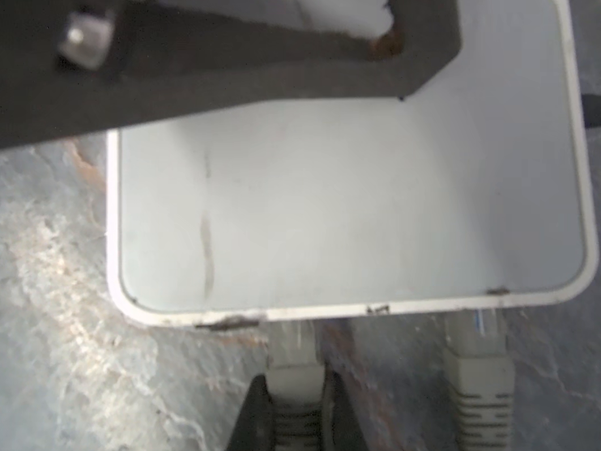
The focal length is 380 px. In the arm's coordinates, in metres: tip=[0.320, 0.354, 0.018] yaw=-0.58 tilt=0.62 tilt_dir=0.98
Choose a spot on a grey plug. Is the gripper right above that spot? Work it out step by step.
Grey plug: pixel (293, 361)
Where the gripper would land: (287, 388)
Error right in the image ≈ 0.001 m
Error up in the image ≈ 0.011 m
Image right, in the arm's axes = (cos(yaw), sin(yaw)) = (cos(-0.58), sin(-0.58)) = (0.836, -0.548)
Image up, in the arm's axes = (-sin(yaw), cos(yaw)) = (0.548, 0.836)
Move = error right * image right + error up * image up = 0.001 * (0.836, -0.548) + 0.011 * (0.548, 0.836) = (0.007, 0.009) m
Target = tip + move = (0.320, 0.354) + (0.007, 0.009) = (0.327, 0.363) m
Length of the move = sqrt(0.007^2 + 0.009^2) = 0.011 m
Lined up (within 0.02 m)? 0.011 < 0.02, so yes
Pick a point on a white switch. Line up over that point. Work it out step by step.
White switch: pixel (349, 204)
Where the gripper would land: (287, 388)
Error right in the image ≈ 0.013 m
Error up in the image ≈ 0.043 m
Image right, in the arm's axes = (cos(yaw), sin(yaw)) = (cos(-0.58), sin(-0.58)) = (0.836, -0.548)
Image up, in the arm's axes = (-sin(yaw), cos(yaw)) = (0.548, 0.836)
Move = error right * image right + error up * image up = 0.013 * (0.836, -0.548) + 0.043 * (0.548, 0.836) = (0.034, 0.029) m
Target = tip + move = (0.320, 0.354) + (0.034, 0.029) = (0.354, 0.383) m
Length of the move = sqrt(0.034^2 + 0.029^2) = 0.045 m
Already lined up (within 0.02 m)? 0.045 >= 0.02, so no
